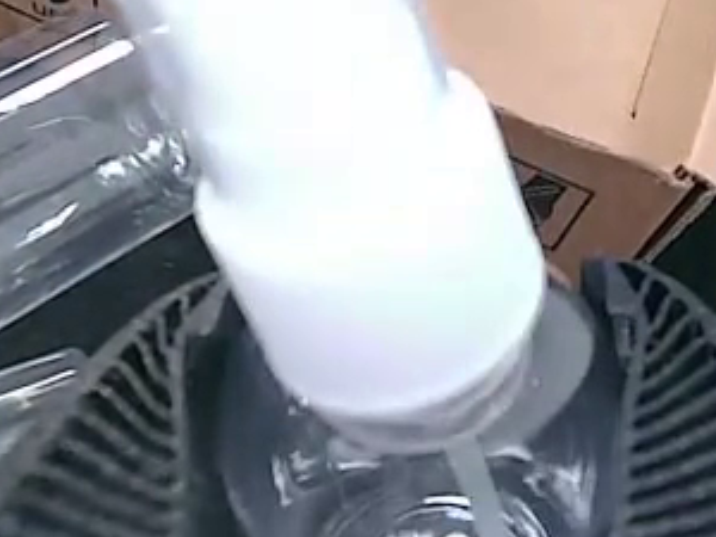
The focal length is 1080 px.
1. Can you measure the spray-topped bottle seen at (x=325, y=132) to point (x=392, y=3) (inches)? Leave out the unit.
0.5
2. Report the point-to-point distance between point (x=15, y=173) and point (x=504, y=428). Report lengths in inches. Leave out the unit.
5.5
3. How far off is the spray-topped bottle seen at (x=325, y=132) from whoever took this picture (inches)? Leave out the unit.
3.4
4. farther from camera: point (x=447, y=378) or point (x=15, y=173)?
point (x=15, y=173)
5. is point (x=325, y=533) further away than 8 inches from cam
no
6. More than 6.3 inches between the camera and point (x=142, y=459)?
no
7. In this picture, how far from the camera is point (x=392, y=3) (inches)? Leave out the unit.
3.4
